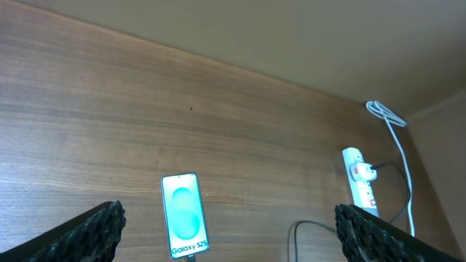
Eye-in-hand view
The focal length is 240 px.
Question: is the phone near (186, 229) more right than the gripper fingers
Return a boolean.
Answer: false

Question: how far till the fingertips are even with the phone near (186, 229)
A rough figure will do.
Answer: The phone near (186, 229): 23 cm.

